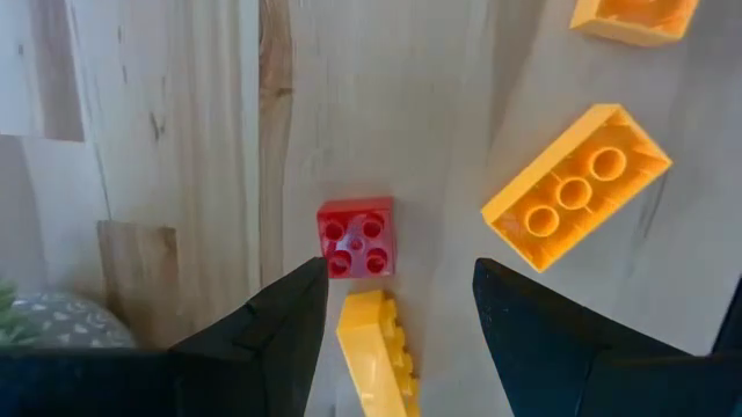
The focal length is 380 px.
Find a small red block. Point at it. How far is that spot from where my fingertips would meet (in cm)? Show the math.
Where the fingertips would meet: at (408, 277), depth ≈ 11.0 cm
Small red block: at (356, 236), depth ≈ 16.5 cm
Forward = object depth - fingertip depth = 16.5 - 11.0 = 5.5 cm
Right of the fingertips ≈ -1.8 cm
Down from the fingertips ≈ -0.8 cm
Distance = √(forward² + right² + down²) = √(5.5² + (-1.8)² + (-0.8)²) = 5.8 cm
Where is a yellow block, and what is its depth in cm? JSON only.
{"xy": [377, 346], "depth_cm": 16.5}
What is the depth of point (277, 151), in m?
0.175
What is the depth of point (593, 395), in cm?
6.2
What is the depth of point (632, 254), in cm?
17.5
